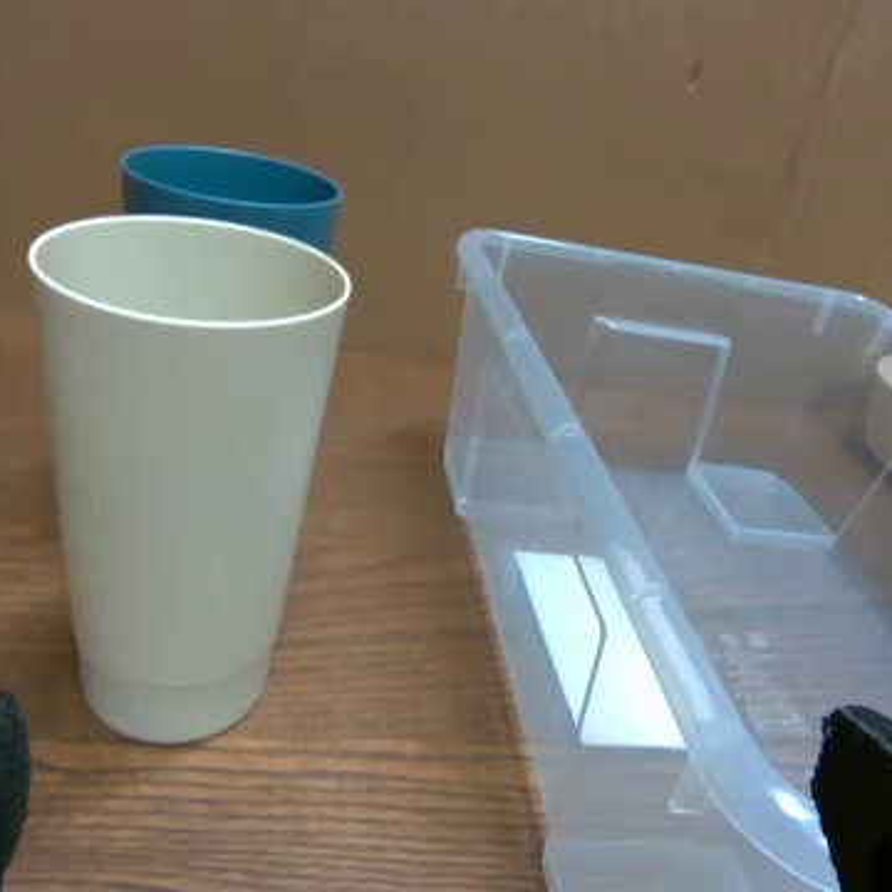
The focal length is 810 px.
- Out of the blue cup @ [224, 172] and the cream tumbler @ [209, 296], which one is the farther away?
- That would be the blue cup.
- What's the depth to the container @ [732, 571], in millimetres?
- Somewhere near 447 millimetres.
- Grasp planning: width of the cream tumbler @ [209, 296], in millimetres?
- 73 millimetres or so.
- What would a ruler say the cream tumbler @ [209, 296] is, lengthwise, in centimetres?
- My estimate is 17.7 centimetres.
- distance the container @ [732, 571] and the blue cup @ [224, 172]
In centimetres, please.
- Best guess: 33.4 centimetres.
